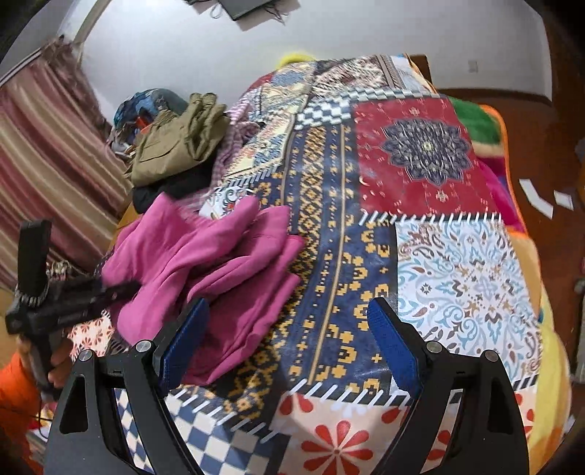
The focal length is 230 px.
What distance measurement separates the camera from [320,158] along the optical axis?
25.8 centimetres

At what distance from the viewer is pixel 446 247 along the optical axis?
0.15 m

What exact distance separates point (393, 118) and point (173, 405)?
1.282 feet

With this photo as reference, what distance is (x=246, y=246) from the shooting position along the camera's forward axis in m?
0.18

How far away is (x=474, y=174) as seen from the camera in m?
0.18

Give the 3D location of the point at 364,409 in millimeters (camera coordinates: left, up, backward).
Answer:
(-47, -100, -102)

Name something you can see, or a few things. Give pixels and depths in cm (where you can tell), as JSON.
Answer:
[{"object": "pants", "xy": [204, 255], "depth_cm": 15.5}, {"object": "orange sleeve", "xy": [14, 402]}]

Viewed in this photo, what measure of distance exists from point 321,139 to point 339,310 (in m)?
0.22

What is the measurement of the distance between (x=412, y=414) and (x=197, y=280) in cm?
15.6

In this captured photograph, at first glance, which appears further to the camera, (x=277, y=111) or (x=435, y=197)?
(x=277, y=111)

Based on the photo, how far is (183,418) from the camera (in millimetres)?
108

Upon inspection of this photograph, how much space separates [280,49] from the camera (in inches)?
41.82

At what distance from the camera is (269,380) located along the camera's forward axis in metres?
0.13

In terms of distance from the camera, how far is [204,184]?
0.36 meters

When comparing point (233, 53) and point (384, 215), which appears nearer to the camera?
point (384, 215)

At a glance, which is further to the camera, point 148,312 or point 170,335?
point 148,312

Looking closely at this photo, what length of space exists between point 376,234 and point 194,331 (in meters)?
0.17

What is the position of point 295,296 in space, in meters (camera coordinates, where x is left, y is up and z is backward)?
(-0.008, -0.045, -0.184)
